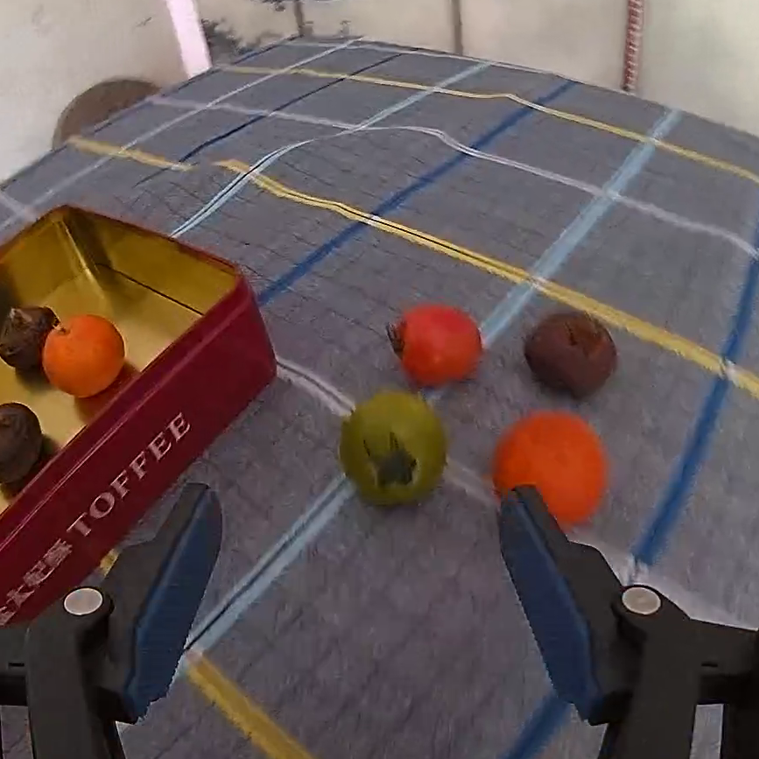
[INFO] the small red tomato @ (436, 341) width, estimated: 34 mm
[INFO] Euclidean the brown fruit @ (572, 354)–the small red tomato @ (436, 341): 53 mm
[INFO] the green fruit @ (392, 437) physical width: 34 mm
[INFO] measured depth of the small red tomato @ (436, 341): 202 mm
